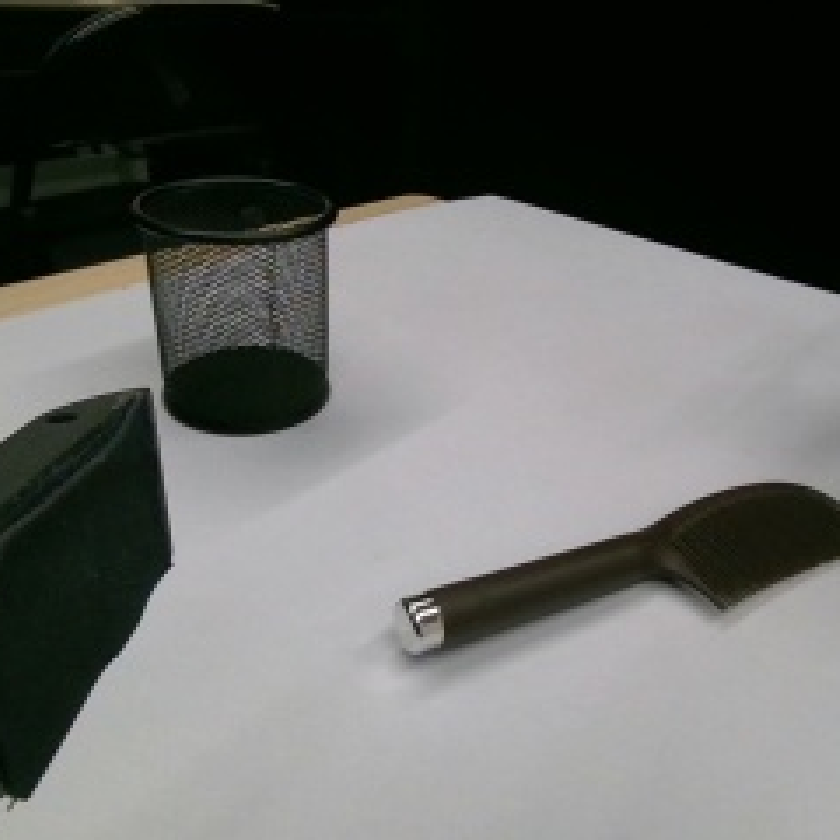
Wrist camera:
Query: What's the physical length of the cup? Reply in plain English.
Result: close to 12.6 cm
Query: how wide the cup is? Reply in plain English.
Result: Probably around 7.5 cm.
